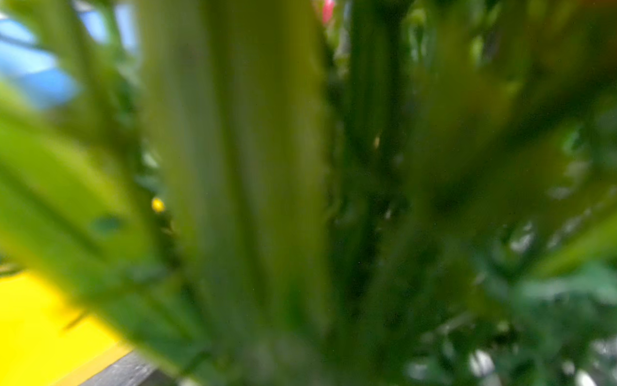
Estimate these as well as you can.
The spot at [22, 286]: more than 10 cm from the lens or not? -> yes
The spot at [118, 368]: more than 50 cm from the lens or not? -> no
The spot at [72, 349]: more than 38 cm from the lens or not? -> no
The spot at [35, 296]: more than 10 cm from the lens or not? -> yes
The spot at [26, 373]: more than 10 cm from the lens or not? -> yes
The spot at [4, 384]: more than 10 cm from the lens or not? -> yes
